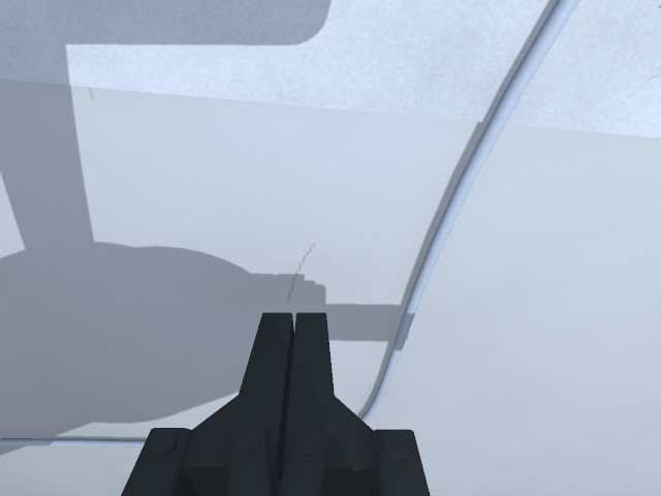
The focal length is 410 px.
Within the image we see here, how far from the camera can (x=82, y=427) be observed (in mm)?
186

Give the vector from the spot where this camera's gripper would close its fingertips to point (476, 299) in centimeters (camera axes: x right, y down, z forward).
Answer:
(5.1, -0.6, 1.5)

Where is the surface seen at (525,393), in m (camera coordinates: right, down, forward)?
(0.073, 0.054, 0.154)

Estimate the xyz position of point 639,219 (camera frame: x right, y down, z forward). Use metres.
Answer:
(0.073, -0.007, 0.097)

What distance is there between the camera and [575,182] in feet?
0.298

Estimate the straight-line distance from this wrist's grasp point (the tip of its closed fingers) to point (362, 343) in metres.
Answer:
0.039

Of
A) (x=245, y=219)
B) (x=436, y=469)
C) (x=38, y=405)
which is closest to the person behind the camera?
(x=245, y=219)

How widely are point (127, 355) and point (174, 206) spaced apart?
0.245ft

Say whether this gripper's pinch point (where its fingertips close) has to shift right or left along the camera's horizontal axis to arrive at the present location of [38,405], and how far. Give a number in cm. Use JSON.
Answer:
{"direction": "left", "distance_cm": 11.4}

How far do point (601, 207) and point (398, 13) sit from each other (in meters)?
0.065

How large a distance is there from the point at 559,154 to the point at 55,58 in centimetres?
10.0

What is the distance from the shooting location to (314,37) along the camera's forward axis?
71 millimetres

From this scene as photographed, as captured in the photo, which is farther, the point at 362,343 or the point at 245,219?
the point at 362,343

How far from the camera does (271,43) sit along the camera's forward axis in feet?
0.237

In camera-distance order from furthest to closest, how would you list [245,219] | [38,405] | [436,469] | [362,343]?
1. [436,469]
2. [38,405]
3. [362,343]
4. [245,219]

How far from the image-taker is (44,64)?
2.98 inches

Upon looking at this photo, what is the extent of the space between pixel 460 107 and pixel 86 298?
11.6 centimetres

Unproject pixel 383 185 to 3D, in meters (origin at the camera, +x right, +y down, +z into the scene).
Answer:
(0.012, -0.014, 0.093)

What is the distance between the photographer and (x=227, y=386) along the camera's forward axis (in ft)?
0.516

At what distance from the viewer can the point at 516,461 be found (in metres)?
0.199

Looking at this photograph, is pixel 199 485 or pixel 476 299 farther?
pixel 476 299

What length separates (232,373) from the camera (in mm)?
151

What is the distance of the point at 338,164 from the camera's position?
3.52 inches

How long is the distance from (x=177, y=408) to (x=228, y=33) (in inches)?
5.96

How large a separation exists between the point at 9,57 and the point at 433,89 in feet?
0.256

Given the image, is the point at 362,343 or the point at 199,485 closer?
the point at 199,485

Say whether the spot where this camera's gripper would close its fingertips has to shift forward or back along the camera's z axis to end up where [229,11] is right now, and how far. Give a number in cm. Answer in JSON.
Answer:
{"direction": "back", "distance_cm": 3.4}
